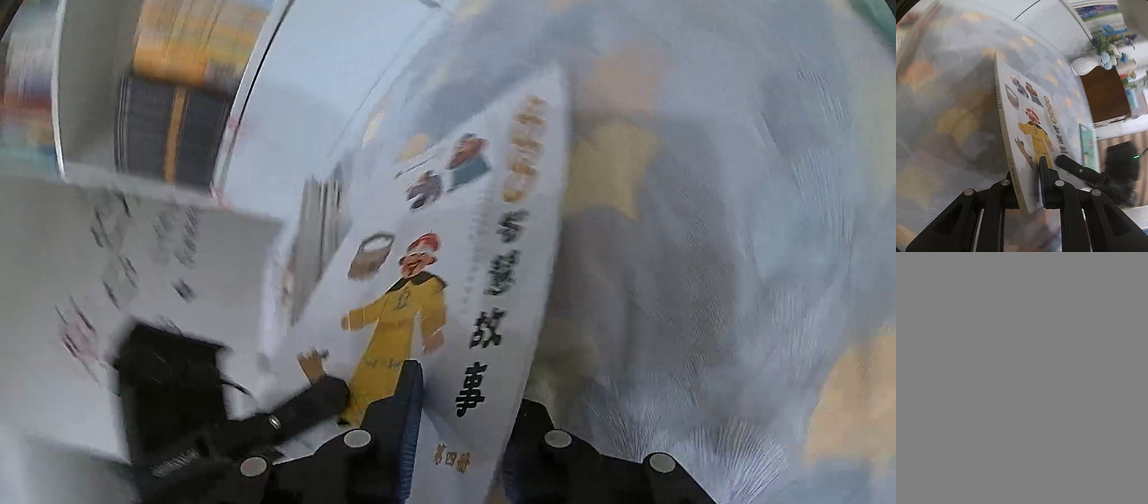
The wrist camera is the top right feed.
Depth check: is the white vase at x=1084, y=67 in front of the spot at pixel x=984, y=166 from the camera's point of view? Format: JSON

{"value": false}

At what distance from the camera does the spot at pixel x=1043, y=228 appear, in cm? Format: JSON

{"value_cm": 17.4}

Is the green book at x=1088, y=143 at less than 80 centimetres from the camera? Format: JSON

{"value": true}

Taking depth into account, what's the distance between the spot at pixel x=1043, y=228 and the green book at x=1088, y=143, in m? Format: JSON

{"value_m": 0.366}

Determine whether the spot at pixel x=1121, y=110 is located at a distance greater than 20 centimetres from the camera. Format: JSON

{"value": true}

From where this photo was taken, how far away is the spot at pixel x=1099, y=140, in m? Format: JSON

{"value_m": 1.581}

